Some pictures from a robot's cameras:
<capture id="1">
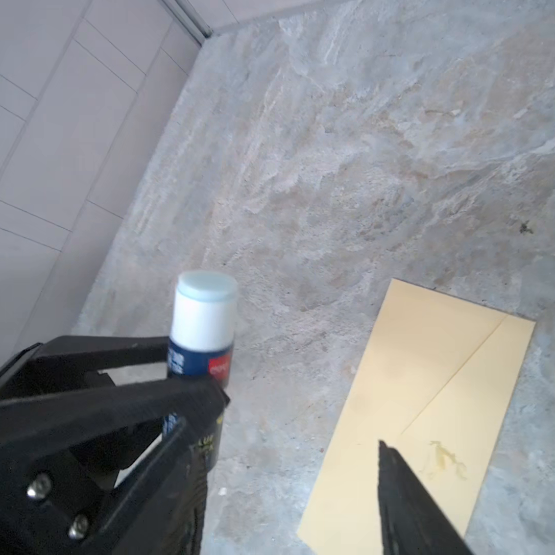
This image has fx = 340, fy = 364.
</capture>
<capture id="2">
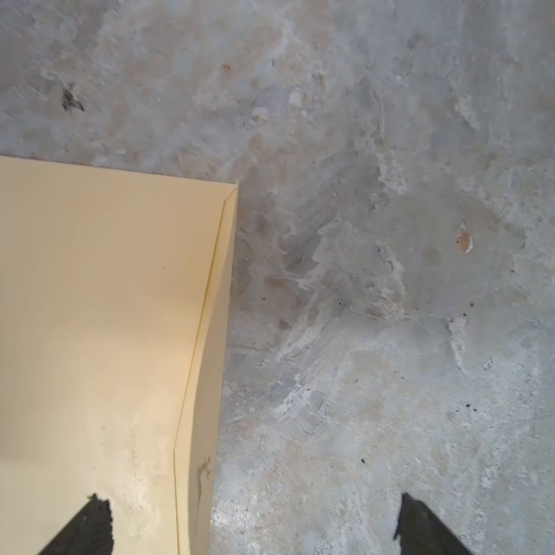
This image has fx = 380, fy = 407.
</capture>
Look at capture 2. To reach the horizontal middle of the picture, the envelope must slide right.
